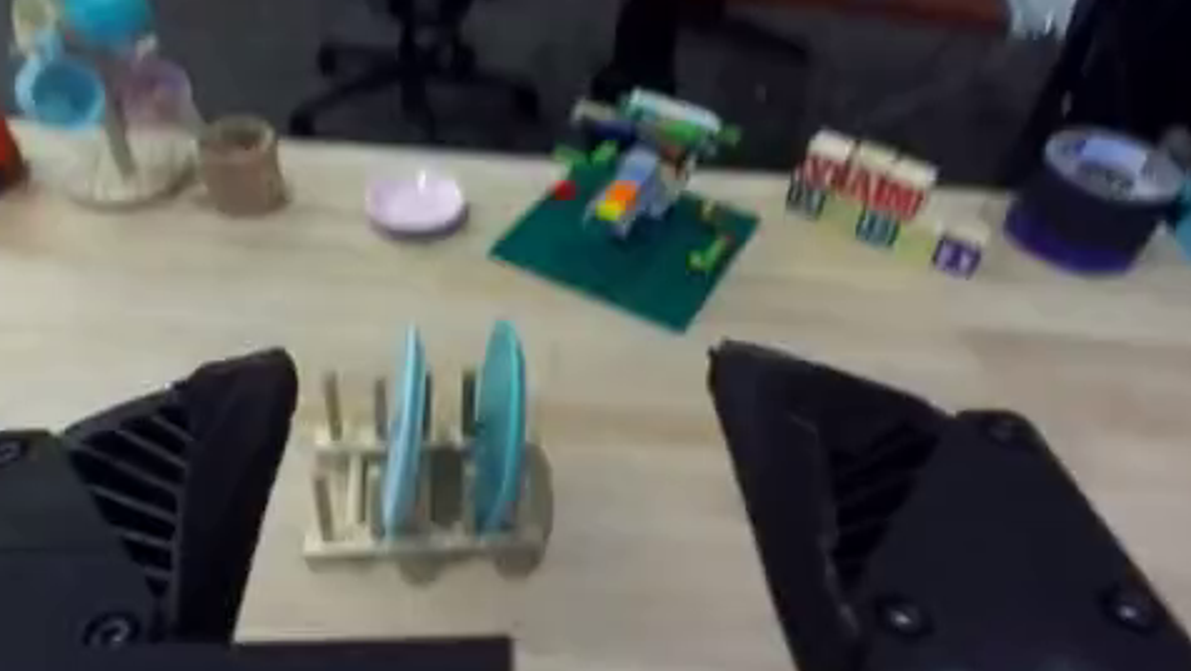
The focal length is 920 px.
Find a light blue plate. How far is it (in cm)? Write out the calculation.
Position in the image: (499, 394)
Edge pixels: (499, 321), (499, 529)
Span in the image = 529 - 321 = 208 px
True span ≈ 11.1 cm
Depth = focal length × true span / span in the image = 920 × 11.1 / 208 = 49.1 cm
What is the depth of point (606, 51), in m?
2.76
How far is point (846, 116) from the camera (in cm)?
251.2
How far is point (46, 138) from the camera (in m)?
0.79
